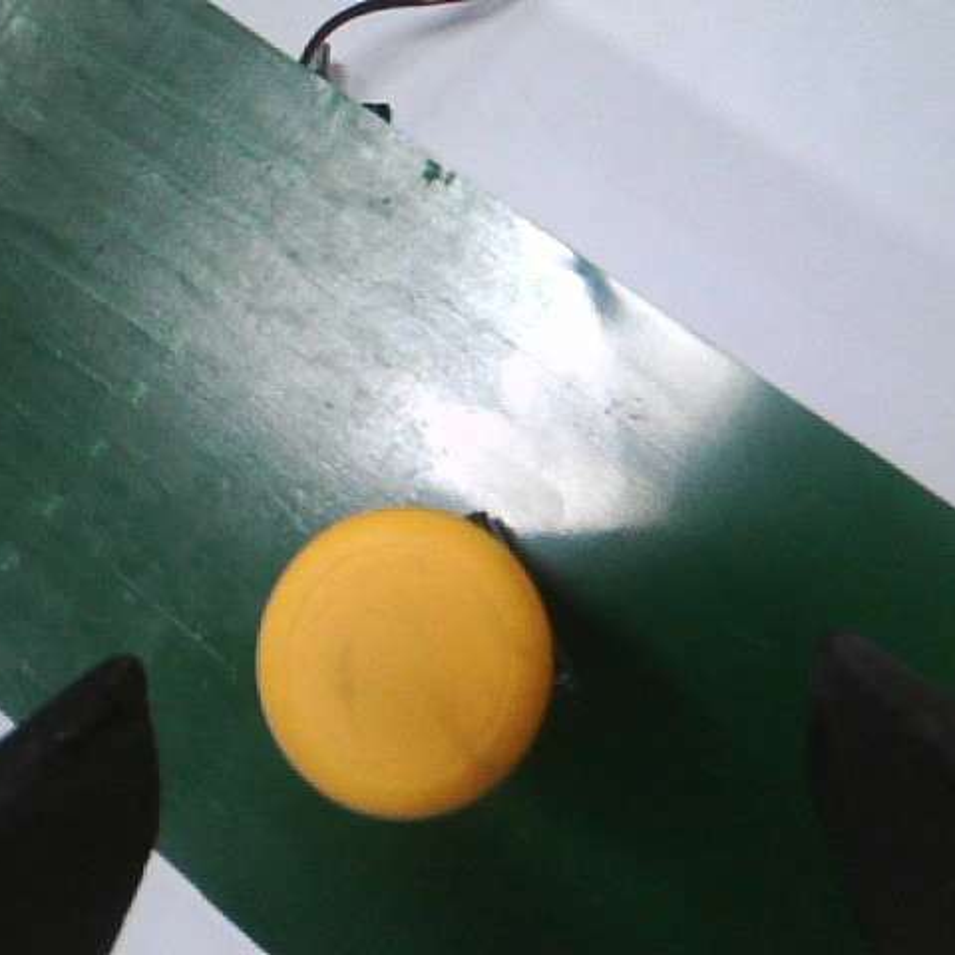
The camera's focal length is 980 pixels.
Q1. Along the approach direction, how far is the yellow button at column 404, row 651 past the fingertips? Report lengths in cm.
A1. Looks like 1 centimeter.

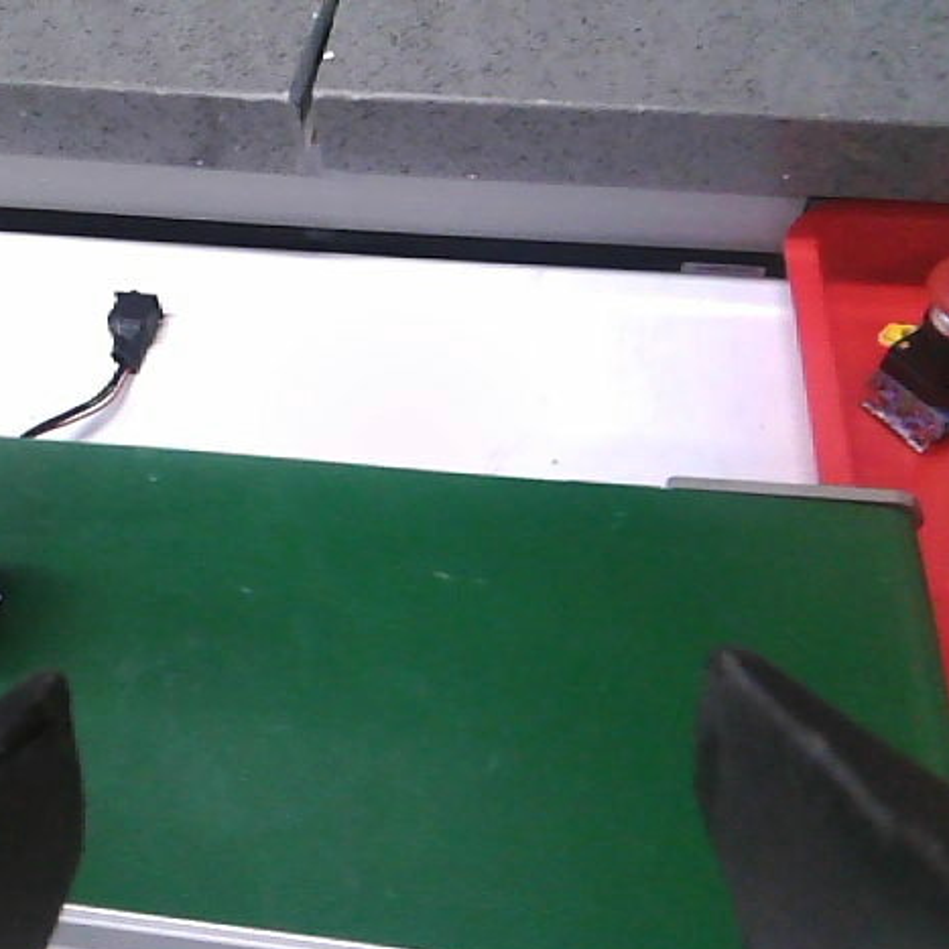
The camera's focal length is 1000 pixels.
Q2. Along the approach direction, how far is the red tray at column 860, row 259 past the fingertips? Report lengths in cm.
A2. Looks like 36 centimeters.

